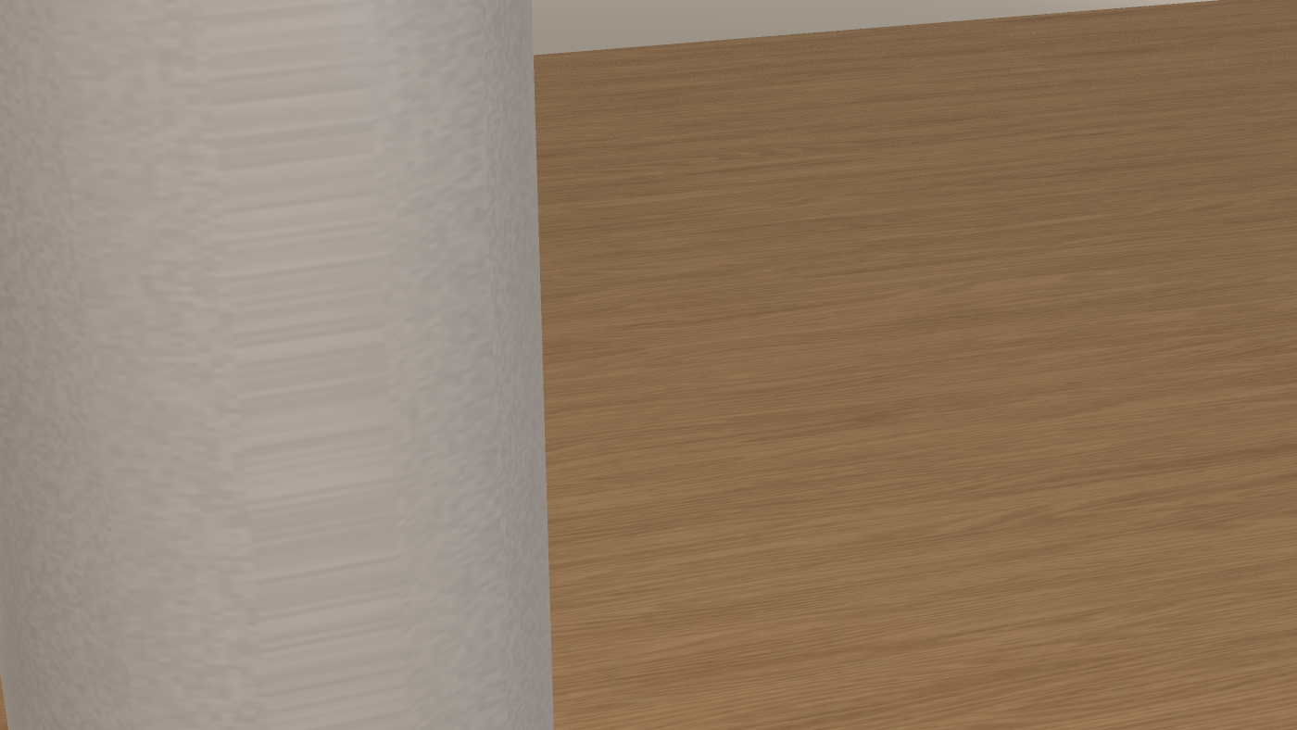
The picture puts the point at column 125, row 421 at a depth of twenty-eight centimetres.
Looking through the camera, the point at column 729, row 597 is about two hundred sixty-nine centimetres away.
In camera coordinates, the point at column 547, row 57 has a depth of four hundred ninety-nine centimetres.
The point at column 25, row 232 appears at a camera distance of twenty-eight centimetres.
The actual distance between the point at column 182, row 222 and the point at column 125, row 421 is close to three centimetres.
